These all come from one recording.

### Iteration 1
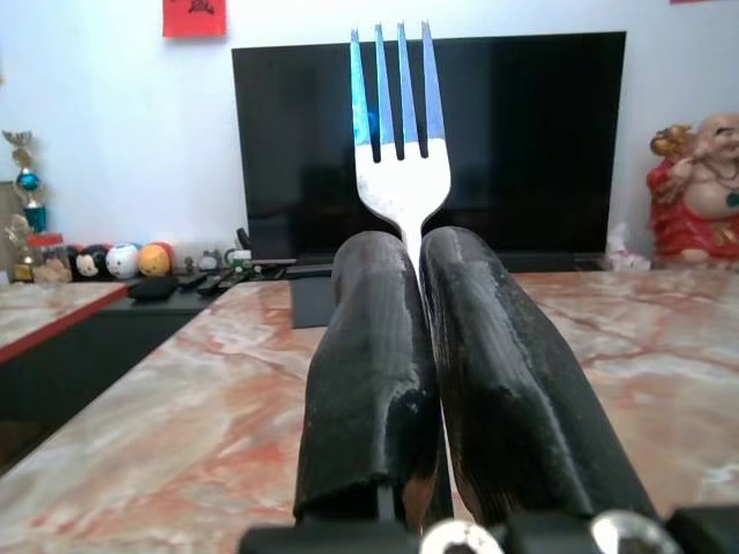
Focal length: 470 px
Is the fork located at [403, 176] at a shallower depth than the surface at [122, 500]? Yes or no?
Yes
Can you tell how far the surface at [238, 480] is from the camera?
Approx. 0.332 metres
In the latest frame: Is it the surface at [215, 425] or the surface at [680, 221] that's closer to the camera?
The surface at [215, 425]

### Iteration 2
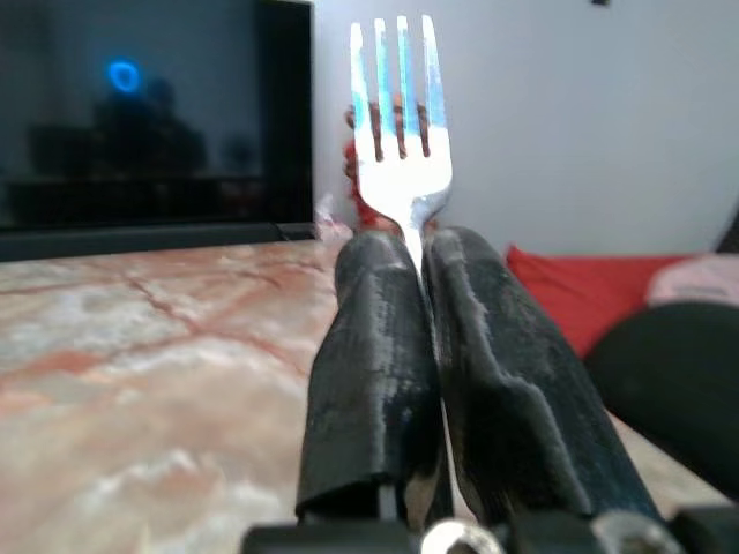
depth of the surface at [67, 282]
Approx. 0.614 metres
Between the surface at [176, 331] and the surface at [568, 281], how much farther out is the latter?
Approx. 0.407 metres
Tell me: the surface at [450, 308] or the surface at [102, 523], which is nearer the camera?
The surface at [450, 308]
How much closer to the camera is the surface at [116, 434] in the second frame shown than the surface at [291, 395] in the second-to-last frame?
0.125 metres
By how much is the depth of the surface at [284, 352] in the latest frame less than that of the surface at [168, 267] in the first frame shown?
1.087 metres
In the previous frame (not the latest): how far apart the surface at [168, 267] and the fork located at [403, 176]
Approx. 1.573 metres
